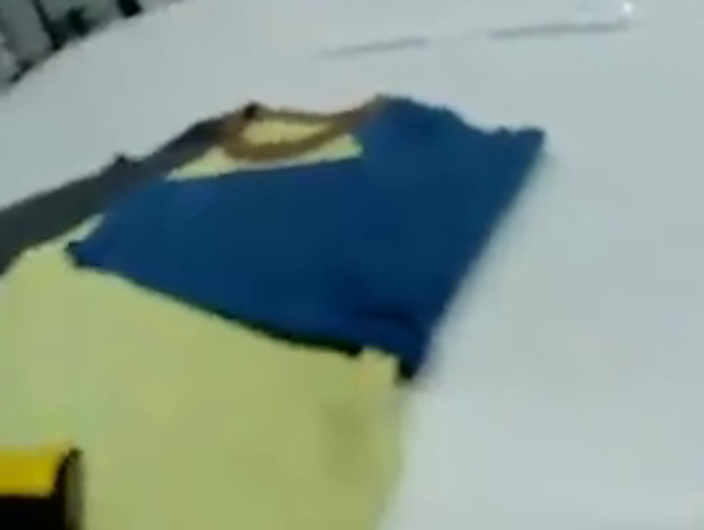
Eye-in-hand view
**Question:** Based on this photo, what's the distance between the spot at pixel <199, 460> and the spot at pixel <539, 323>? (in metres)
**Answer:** 0.137 m

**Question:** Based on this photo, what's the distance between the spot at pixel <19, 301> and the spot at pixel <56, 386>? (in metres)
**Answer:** 0.121 m

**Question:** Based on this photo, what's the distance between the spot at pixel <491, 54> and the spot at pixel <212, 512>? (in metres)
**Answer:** 0.349 m

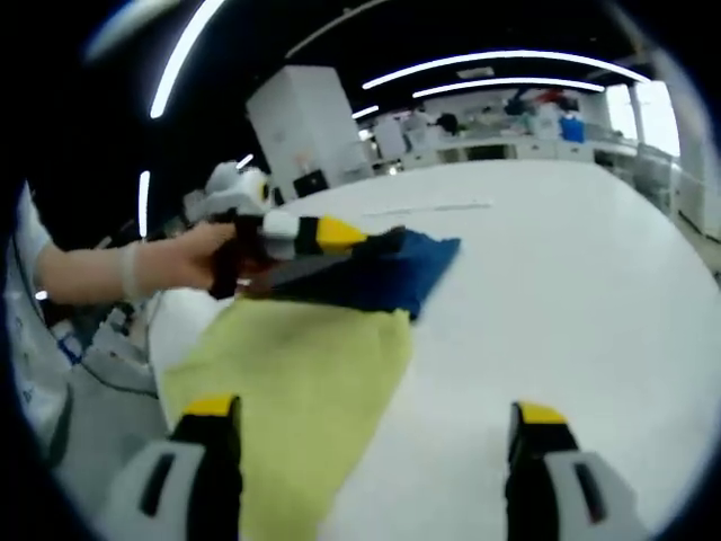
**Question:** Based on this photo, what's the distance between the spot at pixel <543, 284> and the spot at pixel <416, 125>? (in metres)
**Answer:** 2.982 m

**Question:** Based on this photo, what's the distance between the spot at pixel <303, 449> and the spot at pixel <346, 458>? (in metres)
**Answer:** 0.035 m

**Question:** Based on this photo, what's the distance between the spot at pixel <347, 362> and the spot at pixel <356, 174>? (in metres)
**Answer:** 3.100 m

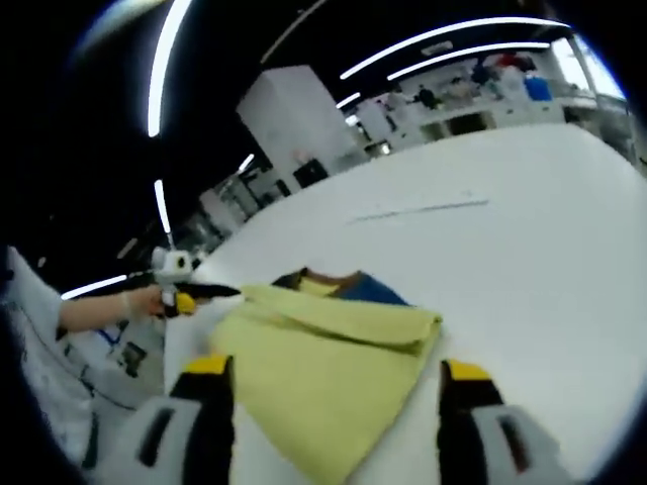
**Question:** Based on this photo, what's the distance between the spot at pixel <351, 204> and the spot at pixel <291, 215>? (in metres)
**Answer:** 0.400 m

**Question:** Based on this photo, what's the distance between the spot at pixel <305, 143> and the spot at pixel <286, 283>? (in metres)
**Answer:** 2.648 m

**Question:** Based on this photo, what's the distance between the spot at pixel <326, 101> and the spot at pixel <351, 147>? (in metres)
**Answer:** 1.067 m

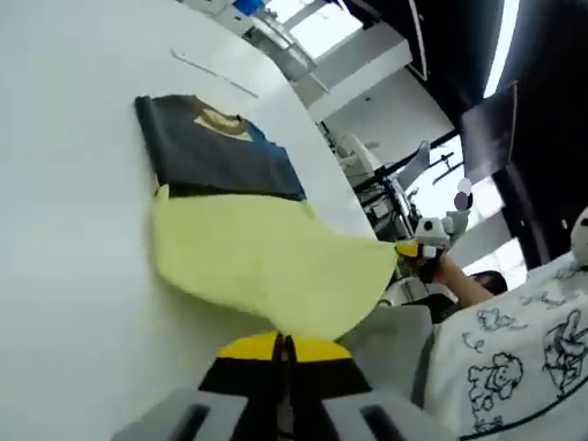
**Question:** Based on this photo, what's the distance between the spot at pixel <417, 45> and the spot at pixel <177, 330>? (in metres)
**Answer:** 5.260 m

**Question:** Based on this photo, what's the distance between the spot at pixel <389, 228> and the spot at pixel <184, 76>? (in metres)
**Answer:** 2.272 m

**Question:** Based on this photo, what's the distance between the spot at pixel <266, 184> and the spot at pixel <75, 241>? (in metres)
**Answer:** 0.314 m

